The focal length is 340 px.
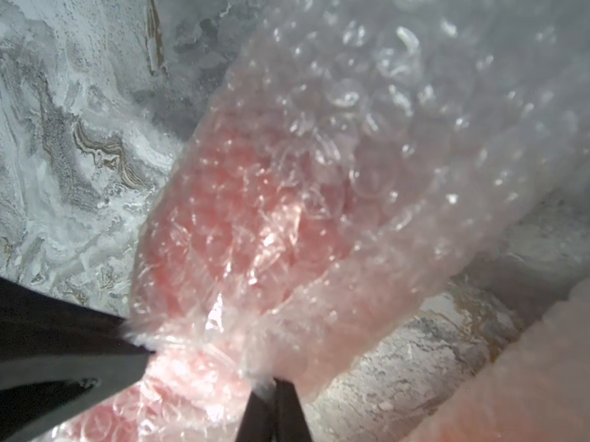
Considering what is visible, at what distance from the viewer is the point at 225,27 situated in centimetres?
18.0

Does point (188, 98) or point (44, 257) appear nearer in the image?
point (188, 98)

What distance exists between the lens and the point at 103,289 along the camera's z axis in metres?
0.218

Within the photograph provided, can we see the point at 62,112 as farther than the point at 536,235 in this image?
Yes

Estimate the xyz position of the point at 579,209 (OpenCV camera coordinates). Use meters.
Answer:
(0.104, -0.004, 0.128)

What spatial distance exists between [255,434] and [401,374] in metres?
0.098

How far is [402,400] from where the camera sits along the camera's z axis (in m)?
0.153

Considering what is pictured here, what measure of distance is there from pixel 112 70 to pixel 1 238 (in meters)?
0.168

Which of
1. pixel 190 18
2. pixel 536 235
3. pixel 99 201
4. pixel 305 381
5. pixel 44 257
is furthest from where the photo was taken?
pixel 44 257

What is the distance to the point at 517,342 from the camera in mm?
136

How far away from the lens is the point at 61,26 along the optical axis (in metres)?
0.227

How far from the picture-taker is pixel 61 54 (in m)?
0.228

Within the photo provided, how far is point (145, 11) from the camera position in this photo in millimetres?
200

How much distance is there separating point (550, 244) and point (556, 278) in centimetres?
1.2

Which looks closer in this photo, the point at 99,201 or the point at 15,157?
the point at 99,201

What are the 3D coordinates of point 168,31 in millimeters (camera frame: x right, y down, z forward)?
(-75, -105, 194)

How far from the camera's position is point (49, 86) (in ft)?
0.766

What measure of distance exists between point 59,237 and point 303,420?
0.764ft

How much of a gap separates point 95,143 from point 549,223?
0.817 ft

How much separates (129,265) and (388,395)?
163mm

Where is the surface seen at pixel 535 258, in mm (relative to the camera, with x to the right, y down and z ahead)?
(92, 13, 134)

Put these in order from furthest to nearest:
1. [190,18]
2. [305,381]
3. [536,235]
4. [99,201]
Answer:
[99,201] → [190,18] → [305,381] → [536,235]

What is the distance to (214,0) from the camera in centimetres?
18.2
